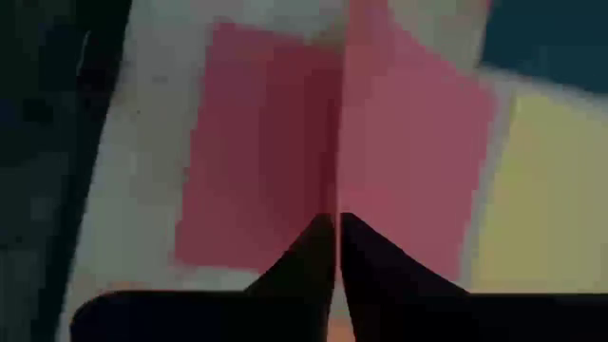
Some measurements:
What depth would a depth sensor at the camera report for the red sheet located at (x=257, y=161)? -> 11.5 inches, roughly.
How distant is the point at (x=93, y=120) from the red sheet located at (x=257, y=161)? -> My estimate is 5.8 inches.
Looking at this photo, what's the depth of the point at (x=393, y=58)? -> That's 11.8 inches.
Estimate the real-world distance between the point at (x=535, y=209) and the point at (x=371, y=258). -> Estimated: 14.2 inches.
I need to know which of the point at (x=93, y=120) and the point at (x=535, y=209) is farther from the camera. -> The point at (x=535, y=209), it's more distant.
